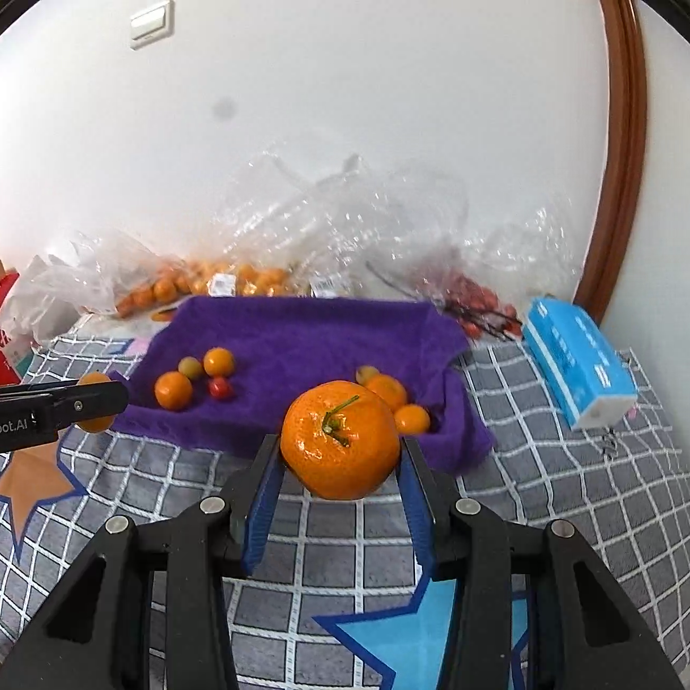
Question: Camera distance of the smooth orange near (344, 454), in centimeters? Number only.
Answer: 9.9

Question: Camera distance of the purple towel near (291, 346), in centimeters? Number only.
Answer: 38.5

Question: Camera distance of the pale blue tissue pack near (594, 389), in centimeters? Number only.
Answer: 24.3

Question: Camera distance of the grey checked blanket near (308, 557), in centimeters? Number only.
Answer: 20.5

